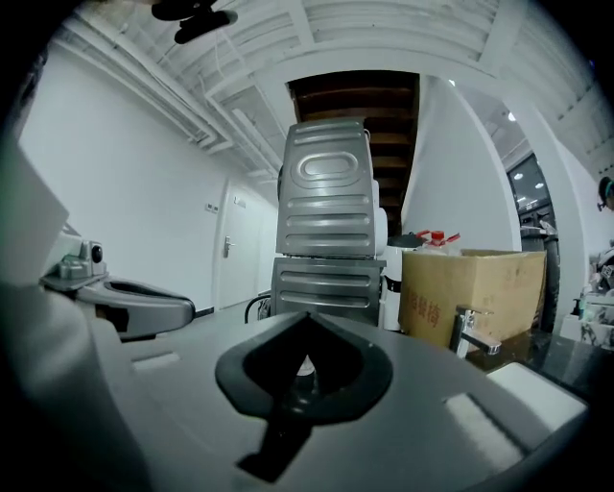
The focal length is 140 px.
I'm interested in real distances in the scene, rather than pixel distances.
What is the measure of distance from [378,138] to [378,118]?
0.21 m

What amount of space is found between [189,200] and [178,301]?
194.5 cm

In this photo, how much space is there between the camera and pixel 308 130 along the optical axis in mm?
725

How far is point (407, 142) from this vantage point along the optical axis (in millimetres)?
1152

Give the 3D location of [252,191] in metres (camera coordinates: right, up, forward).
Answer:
(-1.053, 0.958, 2.527)

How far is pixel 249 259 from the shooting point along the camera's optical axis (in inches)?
100.28

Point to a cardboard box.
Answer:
(469,287)

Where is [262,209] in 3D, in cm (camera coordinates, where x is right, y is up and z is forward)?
(-95.7, 69.6, 284.8)

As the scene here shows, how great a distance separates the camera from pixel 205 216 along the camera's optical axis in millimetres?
1659

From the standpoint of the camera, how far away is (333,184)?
65.2 centimetres

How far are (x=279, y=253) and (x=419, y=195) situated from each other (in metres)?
1.67

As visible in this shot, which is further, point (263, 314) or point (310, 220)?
point (263, 314)

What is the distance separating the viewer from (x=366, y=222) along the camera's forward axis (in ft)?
1.96

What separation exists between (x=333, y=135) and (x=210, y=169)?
180.5 centimetres

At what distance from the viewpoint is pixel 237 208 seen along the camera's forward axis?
2.19m

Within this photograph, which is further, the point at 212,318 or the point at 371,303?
the point at 212,318

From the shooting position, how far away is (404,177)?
146.1 cm

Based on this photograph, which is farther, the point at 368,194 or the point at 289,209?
the point at 289,209
